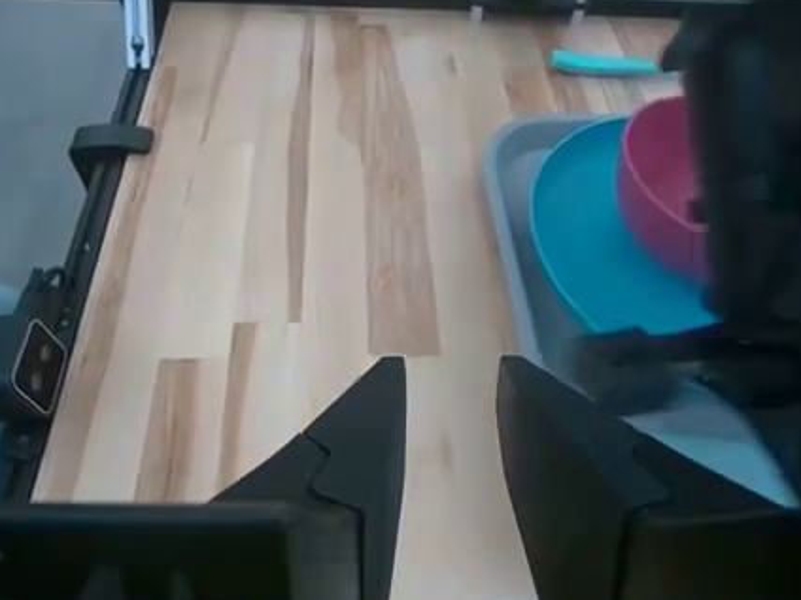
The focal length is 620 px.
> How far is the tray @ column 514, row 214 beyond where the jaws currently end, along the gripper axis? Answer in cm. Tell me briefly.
About 36.2 cm, forward only.
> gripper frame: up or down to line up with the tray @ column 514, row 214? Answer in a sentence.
The gripper should go down.
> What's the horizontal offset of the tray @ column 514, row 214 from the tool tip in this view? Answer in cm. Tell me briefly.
8.1 cm to the right.
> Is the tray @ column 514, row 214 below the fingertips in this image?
No.
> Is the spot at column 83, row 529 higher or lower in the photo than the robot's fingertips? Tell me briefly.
The spot at column 83, row 529 is lower in the photo.
